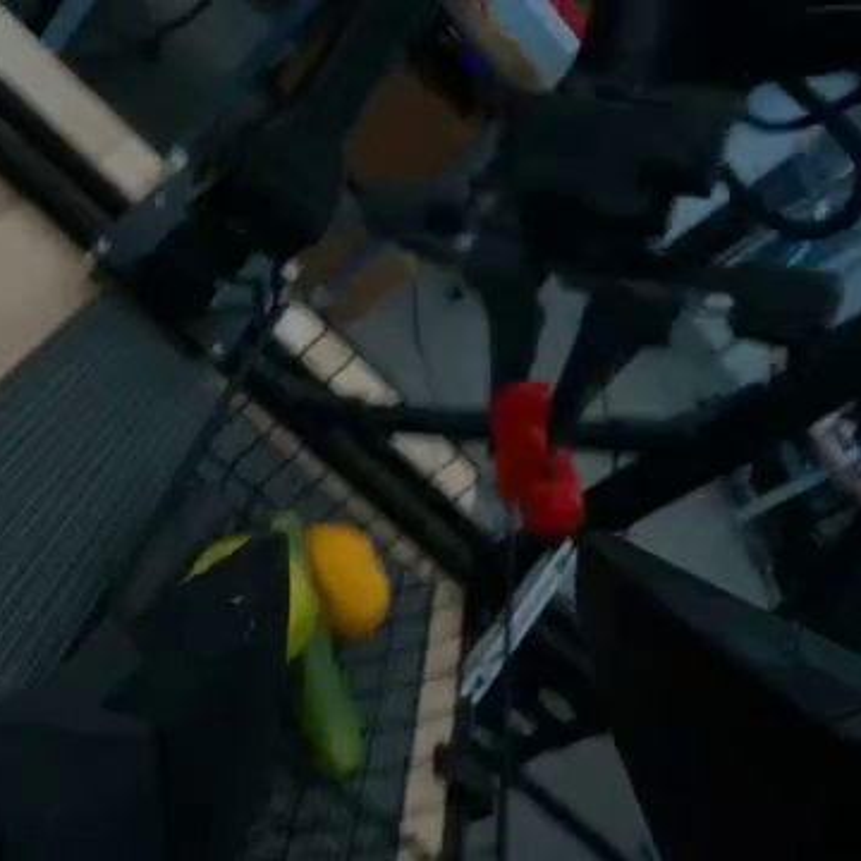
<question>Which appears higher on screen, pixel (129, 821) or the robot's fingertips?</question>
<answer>The robot's fingertips.</answer>
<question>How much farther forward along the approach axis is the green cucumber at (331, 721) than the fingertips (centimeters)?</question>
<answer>26.8 cm.</answer>
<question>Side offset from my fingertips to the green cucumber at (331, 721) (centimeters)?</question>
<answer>3.5 cm left.</answer>
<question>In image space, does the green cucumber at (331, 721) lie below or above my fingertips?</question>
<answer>Below.</answer>
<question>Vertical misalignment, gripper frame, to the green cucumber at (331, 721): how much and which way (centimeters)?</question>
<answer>25.1 cm down.</answer>
